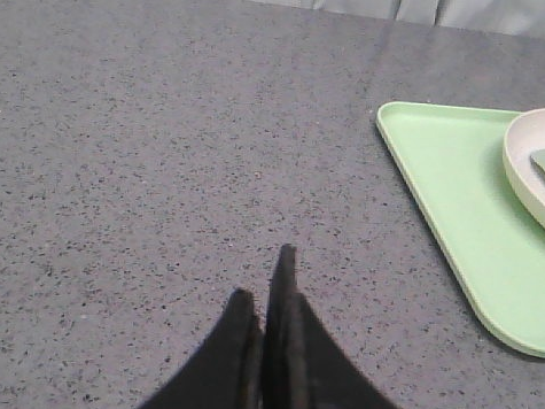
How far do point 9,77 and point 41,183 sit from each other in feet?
0.442

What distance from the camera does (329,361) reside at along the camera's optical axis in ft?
0.293

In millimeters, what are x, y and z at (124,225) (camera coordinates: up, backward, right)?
(-13, -346, -91)

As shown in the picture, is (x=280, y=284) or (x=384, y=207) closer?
(x=280, y=284)

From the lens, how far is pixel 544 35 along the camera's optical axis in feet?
2.515

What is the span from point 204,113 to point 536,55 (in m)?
0.480

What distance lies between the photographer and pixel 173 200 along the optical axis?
37.2 centimetres

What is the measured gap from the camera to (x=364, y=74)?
579mm

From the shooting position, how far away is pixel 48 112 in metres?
0.422

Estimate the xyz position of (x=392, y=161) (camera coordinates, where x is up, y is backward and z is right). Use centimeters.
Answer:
(3.5, -46.1, 9.9)

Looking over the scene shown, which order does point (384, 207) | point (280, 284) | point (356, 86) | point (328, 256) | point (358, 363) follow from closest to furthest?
1. point (280, 284)
2. point (358, 363)
3. point (328, 256)
4. point (384, 207)
5. point (356, 86)

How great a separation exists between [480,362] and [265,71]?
334mm

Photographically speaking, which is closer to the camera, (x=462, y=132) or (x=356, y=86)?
(x=462, y=132)

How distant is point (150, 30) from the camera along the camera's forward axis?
56.0cm

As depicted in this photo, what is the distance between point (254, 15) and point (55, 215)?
1.276ft

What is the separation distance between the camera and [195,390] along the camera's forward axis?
0.079 metres

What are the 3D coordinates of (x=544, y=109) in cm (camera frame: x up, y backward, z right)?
(8.6, -51.3, 24.6)

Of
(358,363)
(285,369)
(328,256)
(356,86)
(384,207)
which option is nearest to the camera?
(285,369)

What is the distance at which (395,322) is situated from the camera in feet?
1.076

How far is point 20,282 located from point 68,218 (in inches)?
2.11

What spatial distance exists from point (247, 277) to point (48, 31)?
33.1 centimetres

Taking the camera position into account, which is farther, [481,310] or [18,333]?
[481,310]

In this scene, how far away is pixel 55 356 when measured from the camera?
27.1 centimetres
